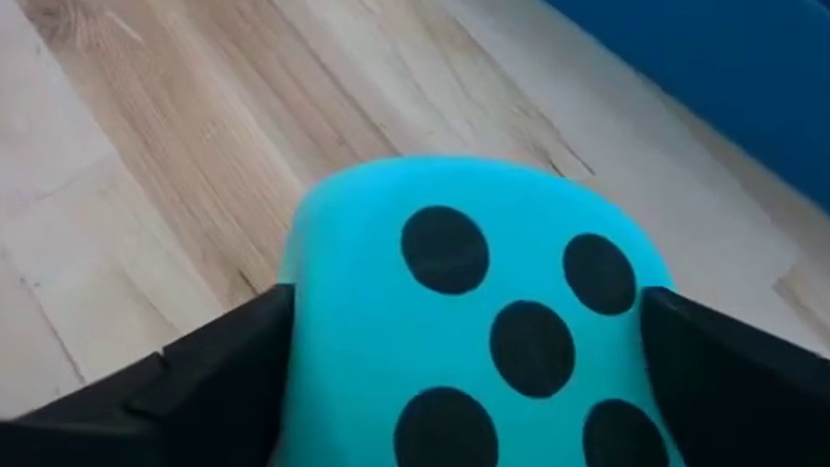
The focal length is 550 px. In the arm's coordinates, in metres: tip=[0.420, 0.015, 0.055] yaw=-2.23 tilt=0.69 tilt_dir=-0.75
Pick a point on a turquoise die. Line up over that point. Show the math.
Turquoise die: at (471, 409)
Going straight down, the gripper lands at: (469, 307)
Error right in the image ≈ -0.003 m
Error up in the image ≈ -0.019 m
Image right, in the arm's axes = (cos(yaw), sin(yaw)) = (cos(-2.23), sin(-2.23)) = (-0.612, -0.790)
Image up, in the arm's axes = (-sin(yaw), cos(yaw)) = (0.790, -0.612)
Move = error right × image right + error up × image up = -0.003 × (-0.612, -0.790) + (-0.019) × (0.790, -0.612) = (-0.013, 0.014) m
New position = tip + move = (0.420, 0.015) + (-0.013, 0.014) = (0.407, 0.029) m
Length of the move = √((-0.013)² + 0.014²) = 0.019 m
Lined up before moving (within 0.02 m)? 0.019 < 0.02, so yes
